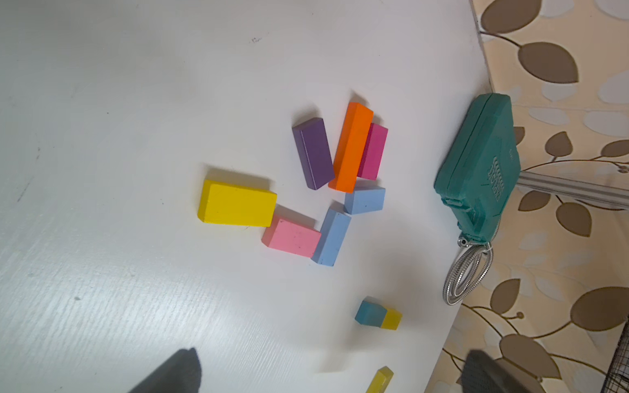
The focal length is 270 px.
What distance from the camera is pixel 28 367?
0.18 meters

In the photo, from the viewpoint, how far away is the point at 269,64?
23.3cm

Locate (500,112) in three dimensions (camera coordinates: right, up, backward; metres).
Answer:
(0.303, 0.127, -0.431)

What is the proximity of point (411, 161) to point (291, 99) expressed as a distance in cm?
22.1

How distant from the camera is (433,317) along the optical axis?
60.5 cm

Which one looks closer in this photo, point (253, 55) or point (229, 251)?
point (253, 55)

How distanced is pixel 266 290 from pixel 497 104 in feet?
1.46

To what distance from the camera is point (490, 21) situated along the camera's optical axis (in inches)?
17.24

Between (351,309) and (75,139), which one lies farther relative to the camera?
(351,309)

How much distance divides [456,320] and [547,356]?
0.711ft

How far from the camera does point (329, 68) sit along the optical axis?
0.27m

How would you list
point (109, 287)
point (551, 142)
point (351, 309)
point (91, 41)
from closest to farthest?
point (91, 41) < point (109, 287) < point (351, 309) < point (551, 142)

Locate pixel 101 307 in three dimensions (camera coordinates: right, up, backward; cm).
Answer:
(-14.8, -7.3, -19.8)

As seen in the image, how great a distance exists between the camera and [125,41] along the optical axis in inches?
6.91

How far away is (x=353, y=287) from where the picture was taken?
0.38 m

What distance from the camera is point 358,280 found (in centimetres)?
38.4

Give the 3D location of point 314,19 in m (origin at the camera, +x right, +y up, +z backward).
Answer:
(0.001, 0.145, -0.248)

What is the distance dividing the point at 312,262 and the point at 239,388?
0.484 ft

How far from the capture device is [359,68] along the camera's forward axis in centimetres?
29.3

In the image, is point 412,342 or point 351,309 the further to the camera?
point 412,342

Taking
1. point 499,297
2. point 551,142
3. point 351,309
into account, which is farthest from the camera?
point 499,297

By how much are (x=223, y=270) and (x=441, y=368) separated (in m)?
0.79

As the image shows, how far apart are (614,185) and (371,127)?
0.73 metres
